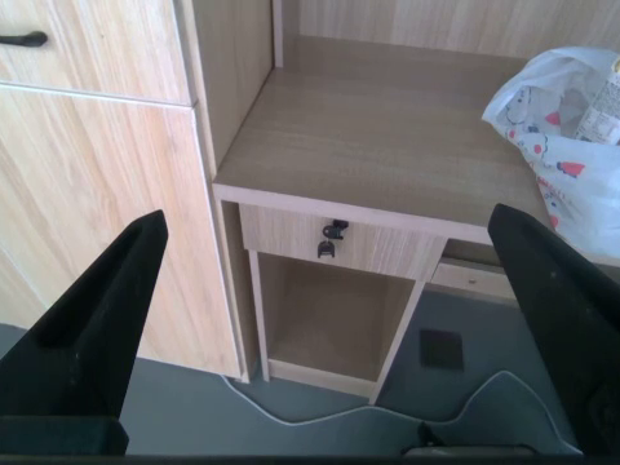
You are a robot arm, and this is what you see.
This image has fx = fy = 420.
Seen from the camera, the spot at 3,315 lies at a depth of 97.2cm.
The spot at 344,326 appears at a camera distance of 102.0cm.
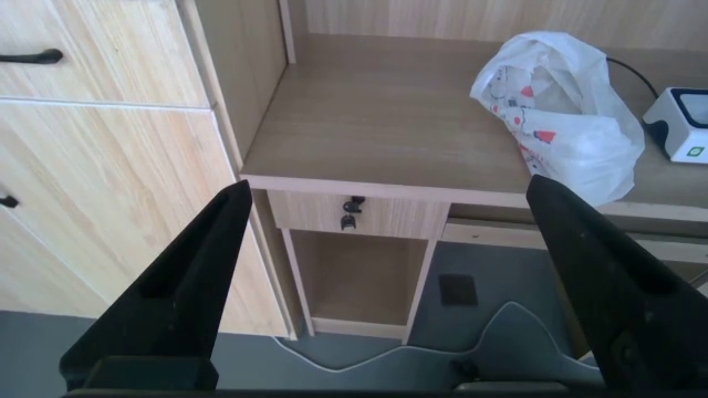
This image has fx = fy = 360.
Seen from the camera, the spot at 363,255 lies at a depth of 105.8cm.
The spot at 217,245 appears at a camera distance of 10.0cm.
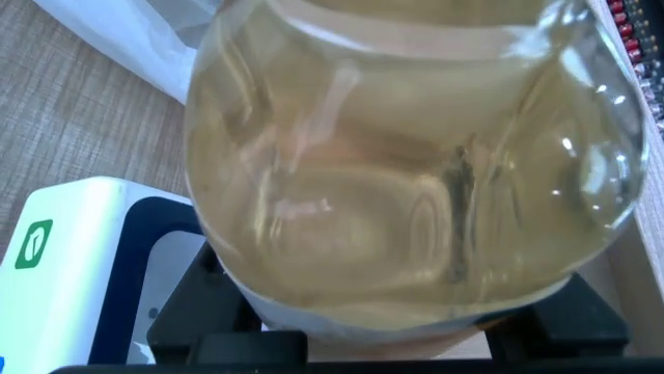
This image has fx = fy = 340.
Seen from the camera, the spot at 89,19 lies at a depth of 16.5cm.
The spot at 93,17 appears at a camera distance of 16.5cm.
